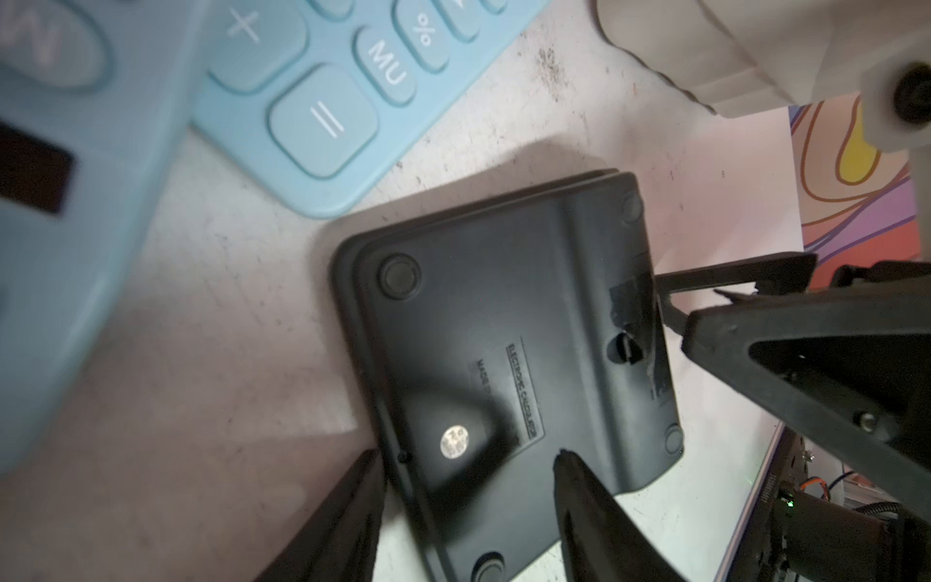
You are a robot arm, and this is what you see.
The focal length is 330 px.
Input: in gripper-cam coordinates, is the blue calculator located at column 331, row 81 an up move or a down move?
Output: up
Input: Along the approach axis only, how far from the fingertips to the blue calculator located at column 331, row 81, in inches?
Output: 0.9
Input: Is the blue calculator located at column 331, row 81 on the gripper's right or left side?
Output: left
